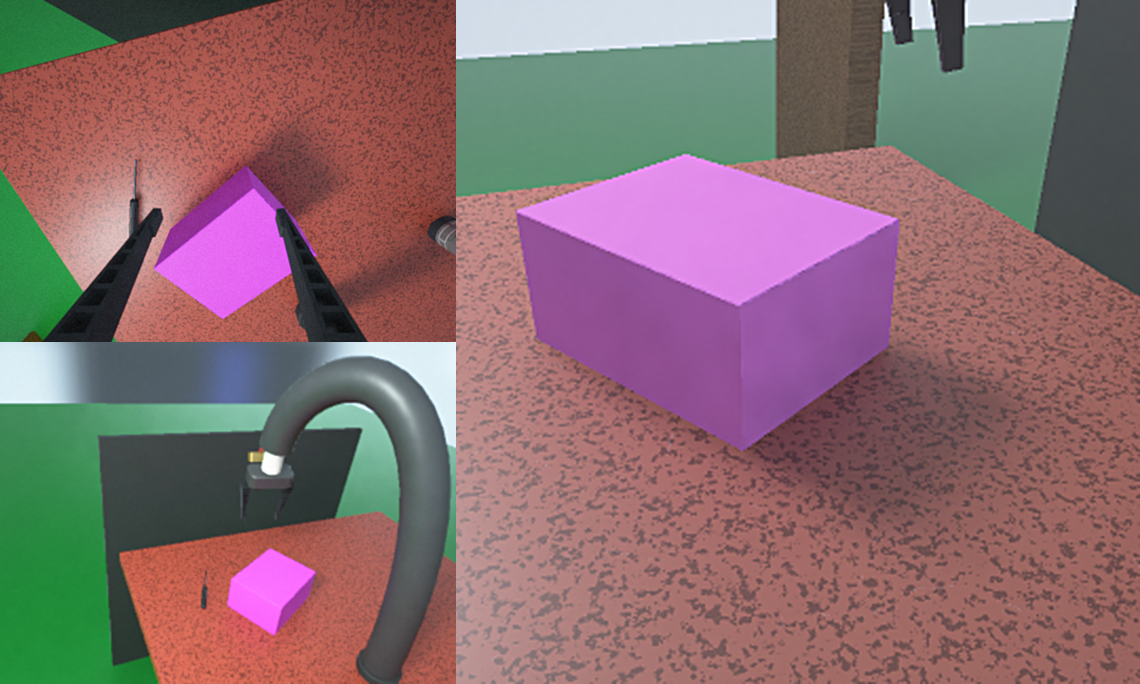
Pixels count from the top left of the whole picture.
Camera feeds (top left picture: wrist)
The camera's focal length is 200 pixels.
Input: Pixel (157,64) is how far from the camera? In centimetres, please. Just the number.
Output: 25.3
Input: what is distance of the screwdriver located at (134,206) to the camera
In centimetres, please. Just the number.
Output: 30.8
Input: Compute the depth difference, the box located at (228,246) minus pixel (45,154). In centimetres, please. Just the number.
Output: -4.1
